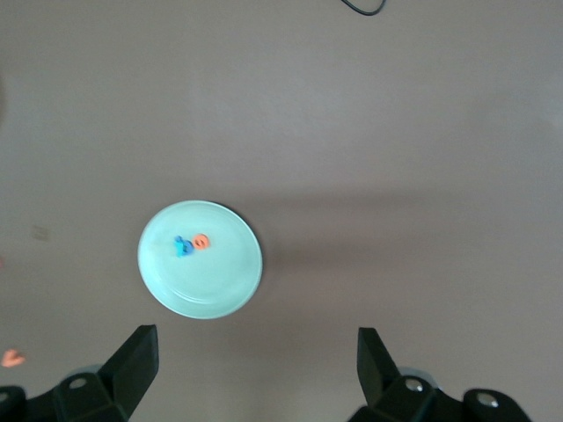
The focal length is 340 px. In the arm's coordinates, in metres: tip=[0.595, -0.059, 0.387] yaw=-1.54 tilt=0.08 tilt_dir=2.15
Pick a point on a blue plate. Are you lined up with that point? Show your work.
Blue plate: at (208, 283)
Spot straight below the gripper: (291, 211)
Gap right in the image ≈ -0.140 m
Gap up in the image ≈ -0.120 m
Image right, in the arm's axes = (cos(yaw), sin(yaw)) = (cos(-1.54), sin(-1.54)) = (0.031, -1.000)
Image up, in the arm's axes = (-sin(yaw), cos(yaw)) = (1.000, 0.031)
Move = gap right * image right + gap up * image up = -0.140 * (0.031, -1.000) + (-0.120) * (1.000, 0.031) = (-0.124, 0.136) m
Goal = tip + move = (0.595, -0.059) + (-0.124, 0.136) = (0.471, 0.077) m
Distance to move = sqrt((-0.124)^2 + 0.136^2) = 0.184 m
Lined up (within 0.02 m)? 0.184 >= 0.02, so no
